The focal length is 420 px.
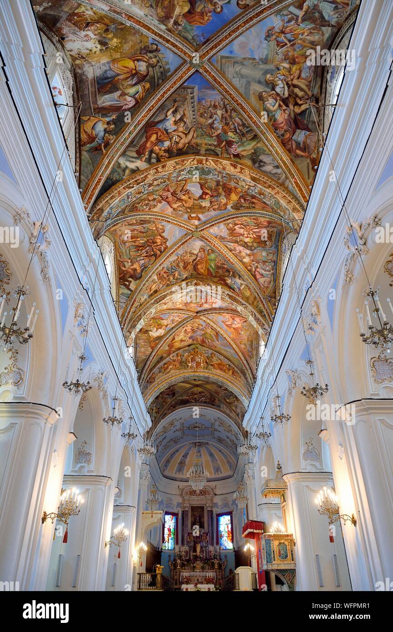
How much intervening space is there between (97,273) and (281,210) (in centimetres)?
524

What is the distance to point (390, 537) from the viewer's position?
6312mm

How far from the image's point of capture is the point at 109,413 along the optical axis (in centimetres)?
1281

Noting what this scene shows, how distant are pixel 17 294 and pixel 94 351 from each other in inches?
236

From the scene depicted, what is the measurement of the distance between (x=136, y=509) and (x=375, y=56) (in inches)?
741

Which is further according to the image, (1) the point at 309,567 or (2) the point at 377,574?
(1) the point at 309,567

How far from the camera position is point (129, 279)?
1482 cm

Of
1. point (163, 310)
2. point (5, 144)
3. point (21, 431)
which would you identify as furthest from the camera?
point (163, 310)

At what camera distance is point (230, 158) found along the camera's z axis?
11562 mm

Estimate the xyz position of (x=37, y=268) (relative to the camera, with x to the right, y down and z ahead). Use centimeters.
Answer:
(-286, -86, 758)

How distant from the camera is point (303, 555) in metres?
10.9

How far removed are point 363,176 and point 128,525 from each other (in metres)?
15.3

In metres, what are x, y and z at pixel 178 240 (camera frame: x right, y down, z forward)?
(-0.64, -2.62, 14.61)

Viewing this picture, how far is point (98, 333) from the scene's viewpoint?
459 inches

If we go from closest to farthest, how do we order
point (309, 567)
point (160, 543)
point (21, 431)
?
point (21, 431), point (309, 567), point (160, 543)

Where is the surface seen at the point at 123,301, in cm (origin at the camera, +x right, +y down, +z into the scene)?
(-261, -51, 1509)

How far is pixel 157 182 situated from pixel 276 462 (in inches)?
375

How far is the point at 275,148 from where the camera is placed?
34.6 feet

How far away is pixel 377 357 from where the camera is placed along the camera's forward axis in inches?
303

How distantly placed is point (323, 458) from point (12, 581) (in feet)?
29.2

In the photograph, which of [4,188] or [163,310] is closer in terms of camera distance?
[4,188]

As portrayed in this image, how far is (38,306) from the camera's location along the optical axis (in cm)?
789

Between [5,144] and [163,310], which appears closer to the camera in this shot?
[5,144]
